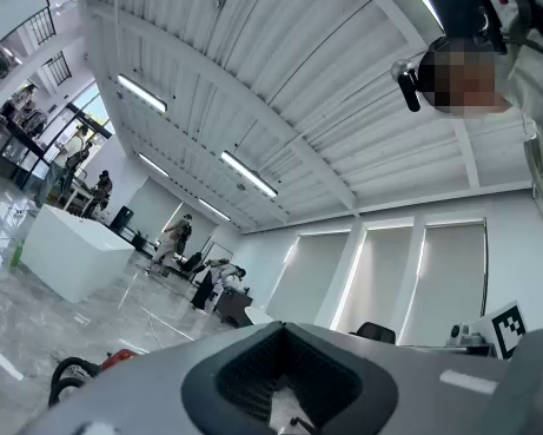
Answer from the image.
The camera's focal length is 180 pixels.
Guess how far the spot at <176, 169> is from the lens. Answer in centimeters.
About 468.4 cm from the camera.
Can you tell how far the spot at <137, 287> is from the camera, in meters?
Approximately 2.441 m.
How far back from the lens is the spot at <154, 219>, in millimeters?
It's about 4798 mm away.
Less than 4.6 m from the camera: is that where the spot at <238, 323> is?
yes
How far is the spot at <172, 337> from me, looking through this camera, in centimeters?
It's roughly 161.6 cm from the lens.
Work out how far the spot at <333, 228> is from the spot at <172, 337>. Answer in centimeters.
My estimate is 310.9 cm.
